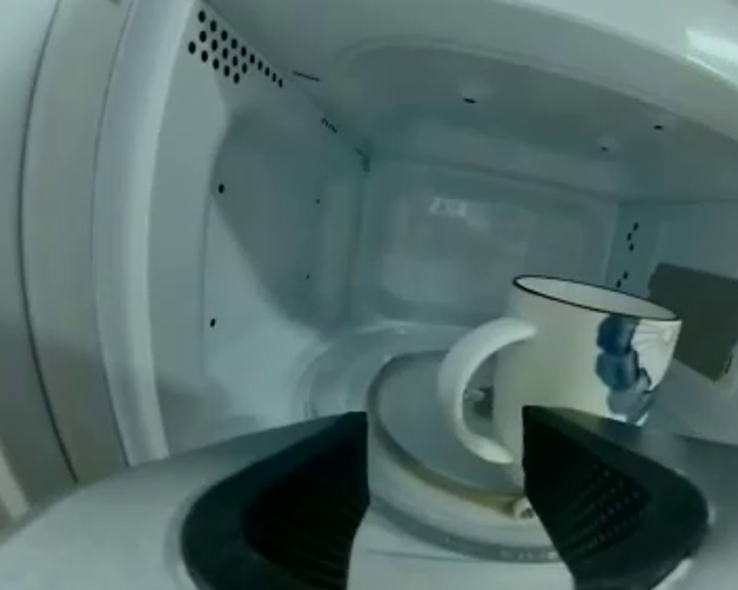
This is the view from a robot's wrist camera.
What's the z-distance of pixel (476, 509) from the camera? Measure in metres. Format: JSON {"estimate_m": 0.123}
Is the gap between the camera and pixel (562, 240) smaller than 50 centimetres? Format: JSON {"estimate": true}
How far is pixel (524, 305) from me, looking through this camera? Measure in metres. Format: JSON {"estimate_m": 0.119}
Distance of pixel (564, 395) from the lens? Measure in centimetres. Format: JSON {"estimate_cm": 10.7}
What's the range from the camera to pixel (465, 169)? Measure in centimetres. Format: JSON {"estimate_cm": 28.4}
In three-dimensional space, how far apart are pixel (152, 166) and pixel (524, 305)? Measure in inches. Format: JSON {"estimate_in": 5.3}
